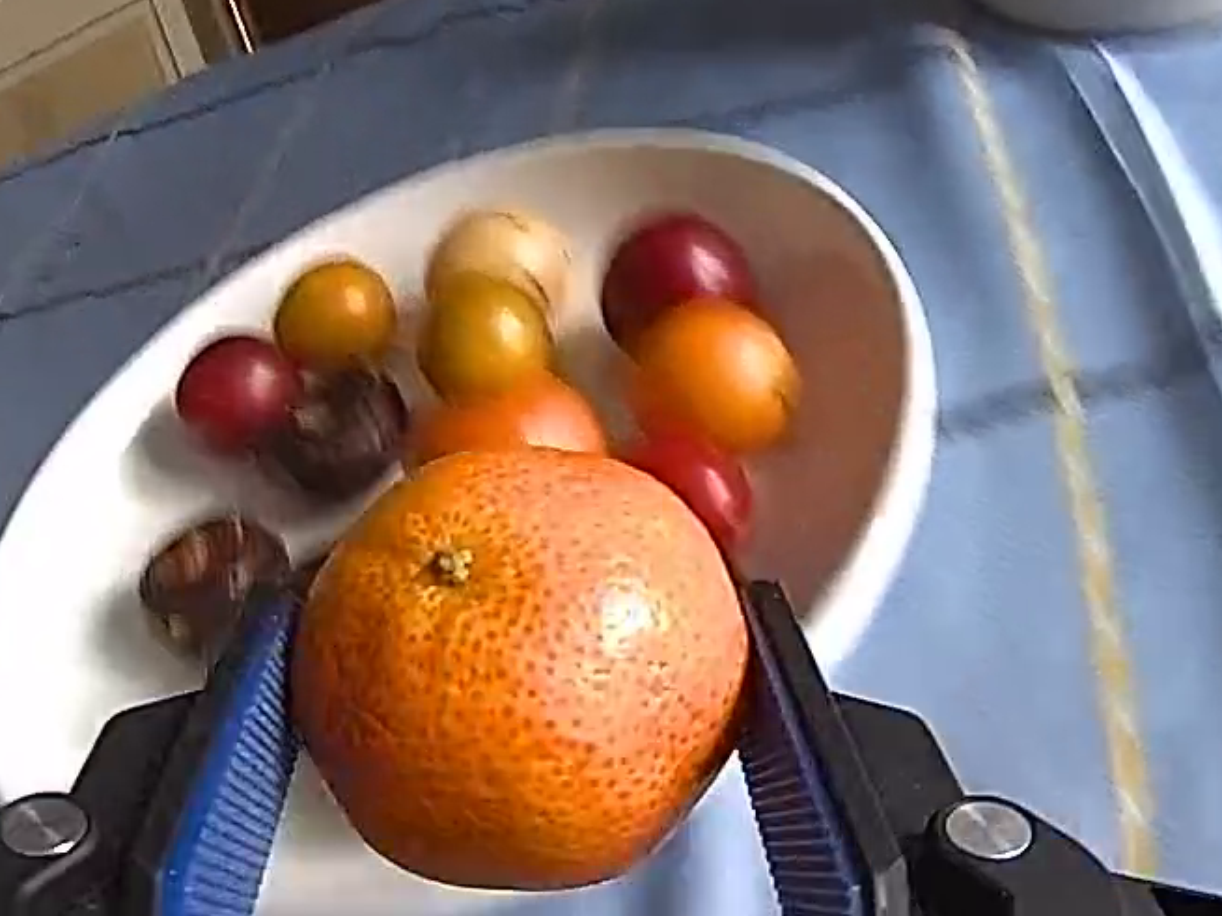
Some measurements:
<question>How much is the width of the smaller orange fruit at pixel (715, 374)?</question>
<answer>approximately 38 millimetres</answer>
<question>Given the smaller orange fruit at pixel (715, 374) and the white plate, return the one closer to the camera.</question>
<answer>the smaller orange fruit</answer>
<question>How far would I have to move to get from the white plate at pixel (71, 652) to the smaller orange fruit at pixel (715, 374) in a straight line?</question>
<answer>approximately 187 millimetres</answer>
